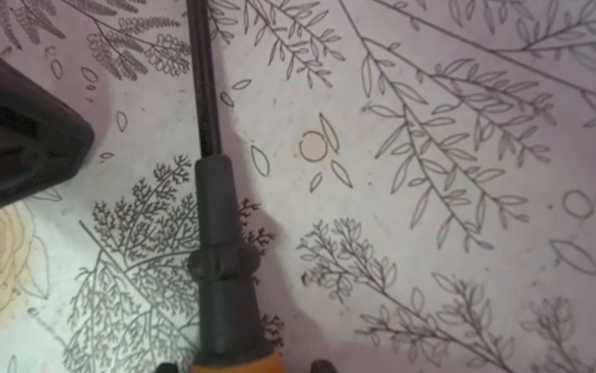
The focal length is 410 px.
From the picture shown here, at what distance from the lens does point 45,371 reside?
0.103 meters

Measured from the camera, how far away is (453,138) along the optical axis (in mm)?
106

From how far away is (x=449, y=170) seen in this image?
0.106m

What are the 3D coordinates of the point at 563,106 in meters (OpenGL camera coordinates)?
(0.063, 0.019, -0.107)

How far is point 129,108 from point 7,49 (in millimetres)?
42

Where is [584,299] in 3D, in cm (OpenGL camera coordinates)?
(6.4, -2.4, -10.5)

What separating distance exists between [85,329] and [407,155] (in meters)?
0.094

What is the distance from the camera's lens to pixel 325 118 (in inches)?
4.19

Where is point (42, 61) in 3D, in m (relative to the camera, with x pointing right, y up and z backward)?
(-0.074, 0.034, -0.107)

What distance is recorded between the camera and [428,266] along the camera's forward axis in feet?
0.344

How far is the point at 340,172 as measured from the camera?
106 mm

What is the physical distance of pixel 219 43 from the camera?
0.107 m

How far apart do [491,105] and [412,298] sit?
0.159 feet

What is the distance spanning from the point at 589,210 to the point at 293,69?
7.7 centimetres

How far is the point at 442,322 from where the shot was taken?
10.4 cm

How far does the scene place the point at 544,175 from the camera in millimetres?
106
